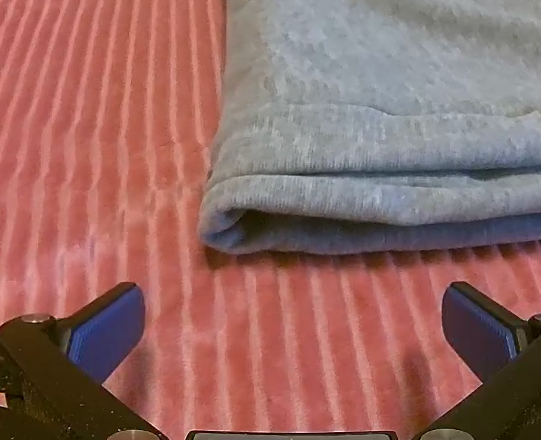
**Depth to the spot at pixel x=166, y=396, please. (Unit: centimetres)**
roughly 16.6 cm

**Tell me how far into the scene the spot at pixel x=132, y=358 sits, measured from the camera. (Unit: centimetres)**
roughly 17.4 cm

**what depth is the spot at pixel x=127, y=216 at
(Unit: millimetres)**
roughly 211 mm

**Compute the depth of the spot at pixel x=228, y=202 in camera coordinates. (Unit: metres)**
roughly 0.178 m

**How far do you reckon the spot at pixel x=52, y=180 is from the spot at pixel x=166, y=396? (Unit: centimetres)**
roughly 11.0 cm

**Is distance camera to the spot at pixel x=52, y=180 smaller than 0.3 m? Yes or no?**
yes

